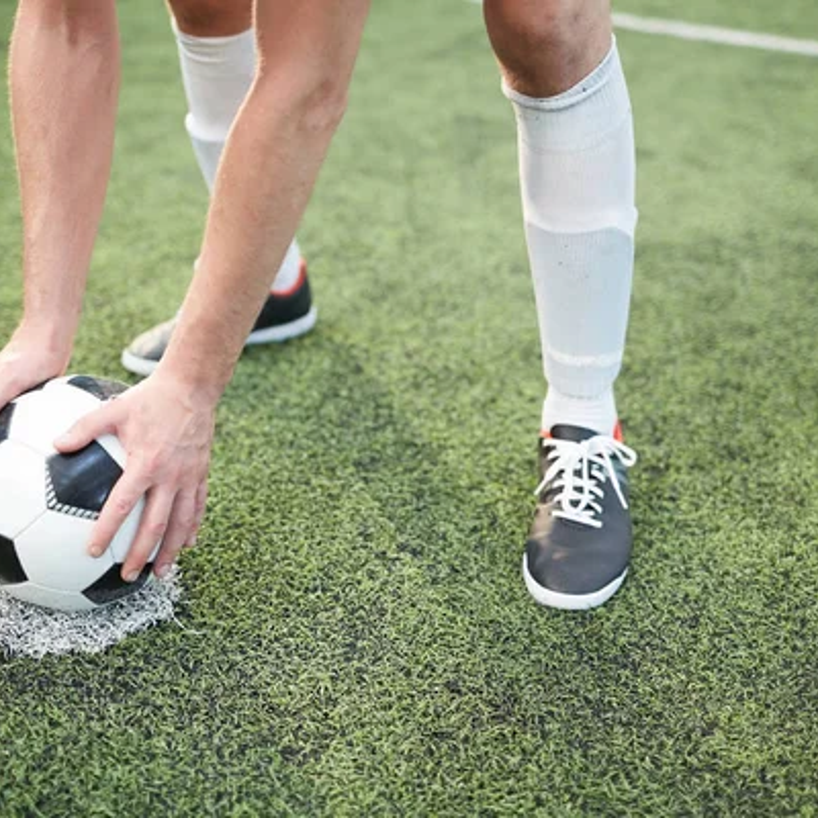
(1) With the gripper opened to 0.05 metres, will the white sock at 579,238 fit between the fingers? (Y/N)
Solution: N
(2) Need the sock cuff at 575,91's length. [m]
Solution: approx. 0.10 metres
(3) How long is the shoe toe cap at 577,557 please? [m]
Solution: approx. 0.10 metres
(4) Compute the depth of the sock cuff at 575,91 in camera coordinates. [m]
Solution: approx. 1.50 metres
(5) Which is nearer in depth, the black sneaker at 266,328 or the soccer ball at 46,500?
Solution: the soccer ball
